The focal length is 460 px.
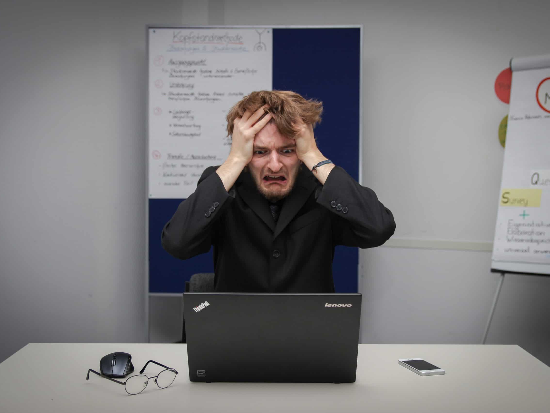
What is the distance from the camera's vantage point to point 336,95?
280cm

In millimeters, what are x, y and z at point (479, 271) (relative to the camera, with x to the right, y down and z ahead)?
(1375, 434, 3049)

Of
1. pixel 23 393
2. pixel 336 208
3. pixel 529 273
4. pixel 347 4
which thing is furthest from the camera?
pixel 347 4

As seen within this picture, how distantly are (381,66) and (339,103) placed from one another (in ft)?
1.61

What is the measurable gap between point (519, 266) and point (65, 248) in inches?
112

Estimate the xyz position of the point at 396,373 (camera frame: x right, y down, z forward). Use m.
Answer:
(0.34, 0.46, 1.26)

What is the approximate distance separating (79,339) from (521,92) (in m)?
3.20

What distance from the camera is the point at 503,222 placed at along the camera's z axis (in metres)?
2.58

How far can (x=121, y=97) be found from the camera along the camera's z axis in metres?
3.07

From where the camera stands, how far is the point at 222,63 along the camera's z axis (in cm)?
284

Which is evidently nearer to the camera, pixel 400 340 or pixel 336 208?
pixel 336 208

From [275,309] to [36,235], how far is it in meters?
2.61

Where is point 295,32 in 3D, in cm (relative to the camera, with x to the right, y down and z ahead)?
(12, -107, 280)

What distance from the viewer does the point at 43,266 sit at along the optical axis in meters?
3.12

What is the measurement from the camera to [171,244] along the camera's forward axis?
1615mm

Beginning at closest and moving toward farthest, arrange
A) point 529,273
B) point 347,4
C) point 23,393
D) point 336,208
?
point 23,393
point 336,208
point 529,273
point 347,4

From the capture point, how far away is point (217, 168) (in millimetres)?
1717

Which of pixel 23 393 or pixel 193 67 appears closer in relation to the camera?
pixel 23 393

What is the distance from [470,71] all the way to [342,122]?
38.2 inches

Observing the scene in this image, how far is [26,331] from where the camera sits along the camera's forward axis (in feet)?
10.2

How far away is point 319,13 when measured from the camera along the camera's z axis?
9.93 ft

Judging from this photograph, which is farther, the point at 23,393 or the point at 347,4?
the point at 347,4

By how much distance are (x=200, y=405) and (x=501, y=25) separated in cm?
300
